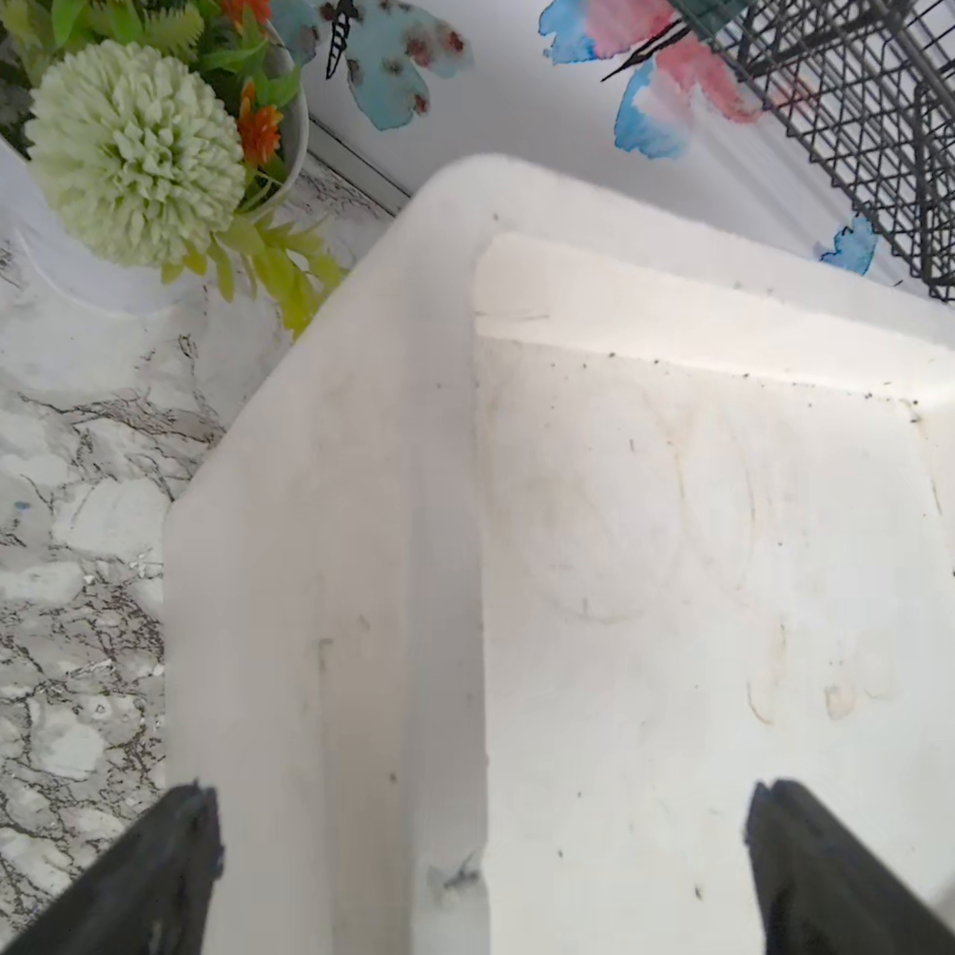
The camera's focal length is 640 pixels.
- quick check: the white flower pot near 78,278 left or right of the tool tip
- Left.
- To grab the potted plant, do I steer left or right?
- Left.
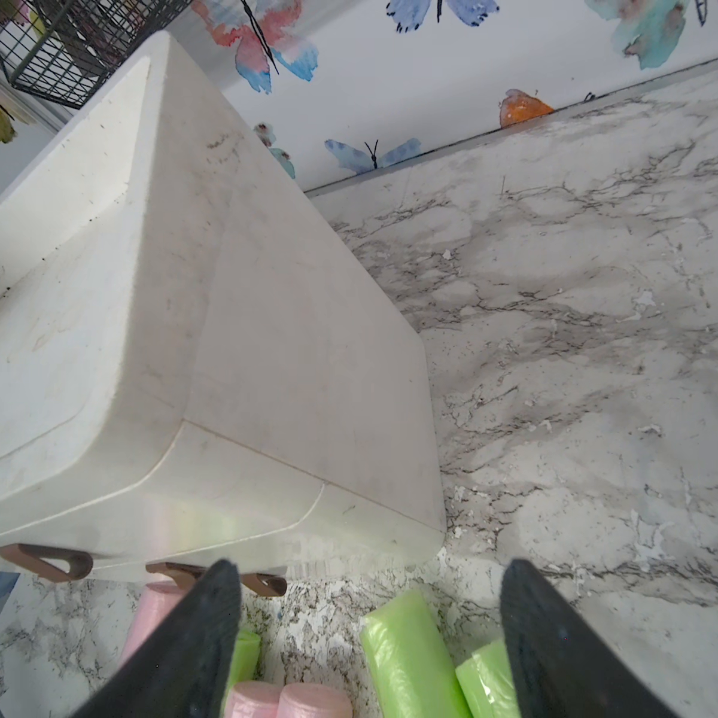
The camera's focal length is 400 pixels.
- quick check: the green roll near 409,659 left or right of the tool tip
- Right.
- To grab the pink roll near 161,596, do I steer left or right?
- Left.
